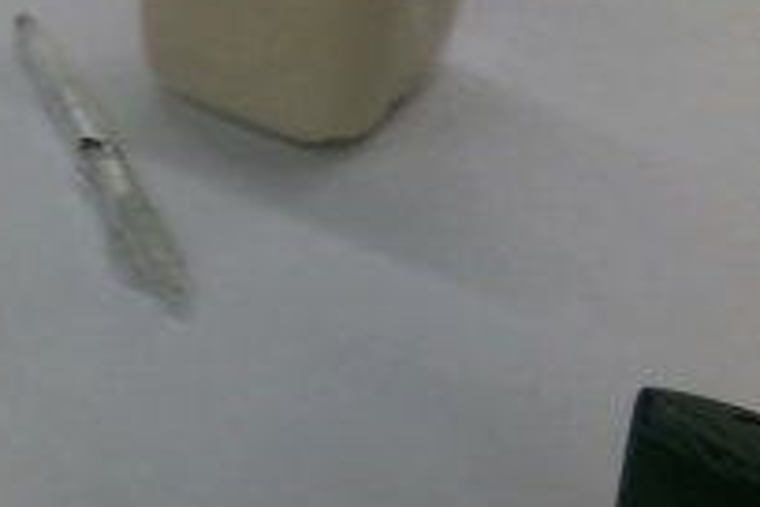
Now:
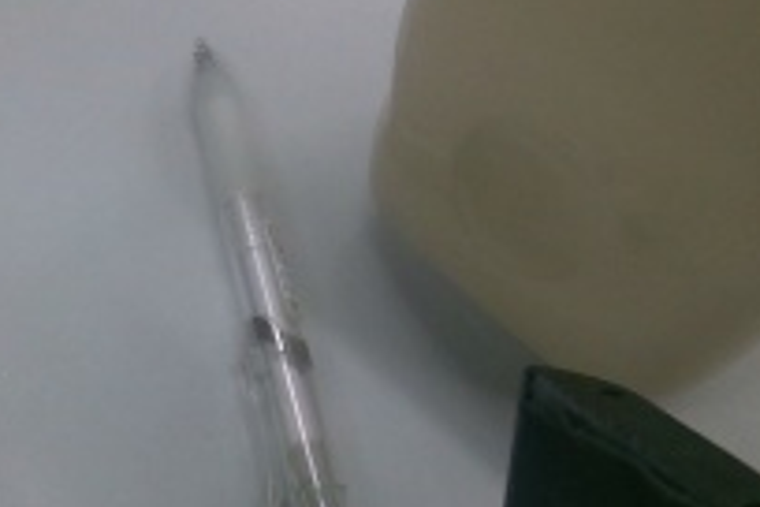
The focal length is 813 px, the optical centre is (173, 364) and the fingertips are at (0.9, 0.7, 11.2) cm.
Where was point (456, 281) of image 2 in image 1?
[216, 103]
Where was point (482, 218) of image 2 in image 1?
[211, 37]
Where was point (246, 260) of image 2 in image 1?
[69, 113]
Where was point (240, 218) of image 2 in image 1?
[61, 94]
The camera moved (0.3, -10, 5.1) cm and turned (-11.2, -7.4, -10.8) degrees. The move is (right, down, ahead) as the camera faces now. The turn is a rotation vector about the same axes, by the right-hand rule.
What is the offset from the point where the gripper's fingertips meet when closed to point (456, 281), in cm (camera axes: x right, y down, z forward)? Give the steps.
Same point in image 1: (216, 103)
Lens distortion: small
With the camera's turn undone = (216, 103) rotated by (11.2, 7.4, 10.8) degrees = (401, -68)
Parallax in y = -68 - 281 = -349 px
Pixels from centre = -68 - 364 = -432 px
Depth = (focal length * move down - pixels from centre * move ahead) / parallax = (813 * (-10) - (-432) * 5.1) / (-349) = (-8130 - (-2203.2)) / (-349) = -5926.8 / (-349) = 17.0 cm
Right of the camera = (x - centre x) * depth / focal length = (456 - 173) * 17.0 / 813 = 5.9 cm
Down from the camera = (y - centre y) * depth / focal length = (281 - 364) * 17.0 / 813 = -1.7 cm
Offset = (right, down, depth) - fingertips = (5.9, -1.7, 17.0) - (0.9, 0.7, 11.2) = (5.0, -2.4, 5.8) cm
Between the fingers? no
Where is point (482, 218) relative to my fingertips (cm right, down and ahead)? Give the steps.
Same point in image 1: (211, 37)
Lens distortion: small
With the camera's turn undone = (211, 37) rotated by (11.2, 7.4, 10.8) degrees = (412, -149)
Parallax in y = -149 - 218 = -367 px
Pixels from centre = -149 - 364 = -513 px
Depth = (focal length * move down - pixels from centre * move ahead) / parallax = (813 * (-10) - (-513) * 5.1) / (-367) = (-8130 - (-2616.3)) / (-367) = -5513.7 / (-367) = 15.0 cm
Right of the camera = (x - centre x) * depth / focal length = (482 - 173) * 15.0 / 813 = 5.7 cm
Down from the camera = (y - centre y) * depth / focal length = (218 - 364) * 15.0 / 813 = -2.7 cm
Offset = (right, down, depth) - fingertips = (5.7, -2.7, 15.0) - (0.9, 0.7, 11.2) = (4.8, -3.4, 3.8) cm
Between the fingers? no
